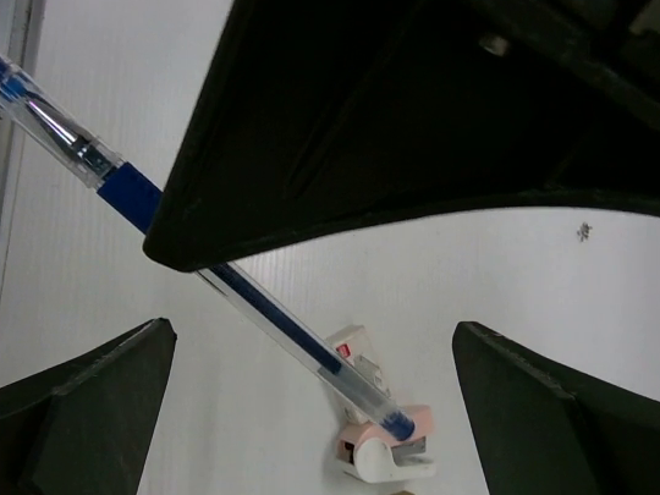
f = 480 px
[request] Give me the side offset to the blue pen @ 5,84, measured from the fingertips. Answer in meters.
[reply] Left: 0.064 meters
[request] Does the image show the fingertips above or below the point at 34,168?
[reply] Below
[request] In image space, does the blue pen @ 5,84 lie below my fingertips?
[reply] No
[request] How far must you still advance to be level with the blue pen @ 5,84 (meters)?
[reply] 0.011 meters
